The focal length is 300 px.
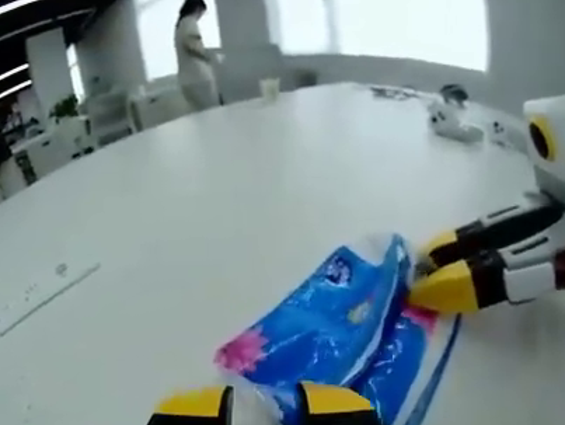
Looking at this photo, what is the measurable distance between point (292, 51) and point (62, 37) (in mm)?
4358

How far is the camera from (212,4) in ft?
7.95

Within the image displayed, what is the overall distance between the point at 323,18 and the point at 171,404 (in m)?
2.45

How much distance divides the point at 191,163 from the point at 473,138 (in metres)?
0.56

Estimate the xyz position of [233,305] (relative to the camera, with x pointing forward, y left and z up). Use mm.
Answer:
(197, 34, -64)

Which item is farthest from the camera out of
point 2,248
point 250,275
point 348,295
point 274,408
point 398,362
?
point 2,248

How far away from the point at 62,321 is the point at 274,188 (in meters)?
0.27

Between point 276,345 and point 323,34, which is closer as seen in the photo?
point 276,345

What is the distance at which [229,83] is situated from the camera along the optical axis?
3.578 feet

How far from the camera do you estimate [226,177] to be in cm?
40.1

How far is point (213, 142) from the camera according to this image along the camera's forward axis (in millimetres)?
570

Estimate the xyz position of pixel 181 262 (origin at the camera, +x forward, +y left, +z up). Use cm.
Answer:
(24.2, 8.6, -4.2)

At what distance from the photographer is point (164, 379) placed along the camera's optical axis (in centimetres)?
14.5

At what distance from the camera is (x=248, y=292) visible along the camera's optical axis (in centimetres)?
20.7

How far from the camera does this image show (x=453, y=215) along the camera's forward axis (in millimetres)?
284

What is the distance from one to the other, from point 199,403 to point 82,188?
516mm

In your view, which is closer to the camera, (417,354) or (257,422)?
(257,422)

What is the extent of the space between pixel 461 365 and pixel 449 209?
0.646 ft

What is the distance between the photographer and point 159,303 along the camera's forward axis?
0.20 metres

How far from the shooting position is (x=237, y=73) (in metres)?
1.12

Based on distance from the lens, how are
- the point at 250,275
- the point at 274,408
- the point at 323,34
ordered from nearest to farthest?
1. the point at 274,408
2. the point at 250,275
3. the point at 323,34

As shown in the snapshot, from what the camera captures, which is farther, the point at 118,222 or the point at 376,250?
the point at 118,222

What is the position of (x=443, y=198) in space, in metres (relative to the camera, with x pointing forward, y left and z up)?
(0.317, -0.191, 0.023)
